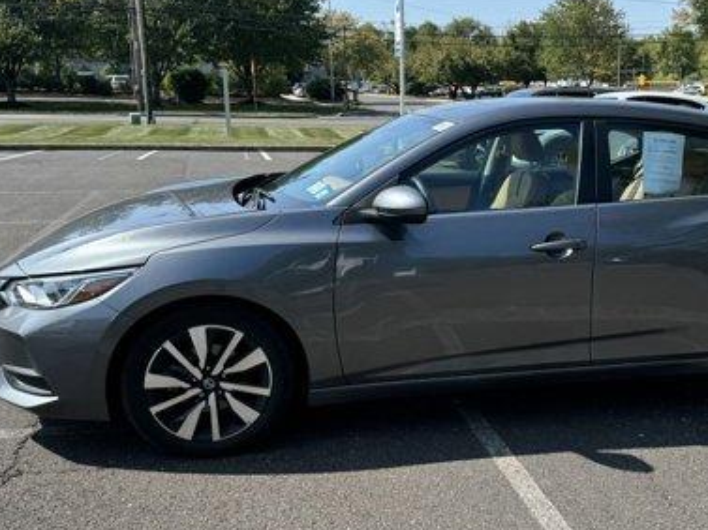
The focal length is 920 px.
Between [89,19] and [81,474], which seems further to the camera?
[89,19]

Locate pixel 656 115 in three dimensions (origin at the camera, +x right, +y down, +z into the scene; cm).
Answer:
(148, -73, 437)

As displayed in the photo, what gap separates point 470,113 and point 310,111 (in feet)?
185

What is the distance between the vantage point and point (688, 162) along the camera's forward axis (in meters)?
4.38

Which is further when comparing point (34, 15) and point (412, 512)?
point (34, 15)

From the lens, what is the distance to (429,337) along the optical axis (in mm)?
4053

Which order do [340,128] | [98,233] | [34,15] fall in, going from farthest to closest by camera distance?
[34,15]
[340,128]
[98,233]

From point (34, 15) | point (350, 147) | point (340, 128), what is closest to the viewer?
point (350, 147)

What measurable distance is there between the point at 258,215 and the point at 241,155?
18.7 meters

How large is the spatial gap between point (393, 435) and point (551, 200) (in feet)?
4.35

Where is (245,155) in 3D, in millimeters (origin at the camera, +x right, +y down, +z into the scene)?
(-2592, -2651, 22402)

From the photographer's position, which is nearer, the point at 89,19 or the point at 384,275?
the point at 384,275

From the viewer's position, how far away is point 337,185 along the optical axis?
431cm

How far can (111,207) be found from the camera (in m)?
4.97

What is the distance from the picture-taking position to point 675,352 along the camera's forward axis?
4321 mm

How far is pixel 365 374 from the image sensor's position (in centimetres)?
407

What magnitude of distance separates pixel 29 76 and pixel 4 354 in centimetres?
6820

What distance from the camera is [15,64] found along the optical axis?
5552 cm

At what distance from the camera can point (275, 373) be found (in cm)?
402

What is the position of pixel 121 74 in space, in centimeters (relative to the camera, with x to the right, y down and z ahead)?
(-1930, -1595, 7870)

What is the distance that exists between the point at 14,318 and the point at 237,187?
138 centimetres

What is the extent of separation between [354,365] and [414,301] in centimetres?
38

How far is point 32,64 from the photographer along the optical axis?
60.5m
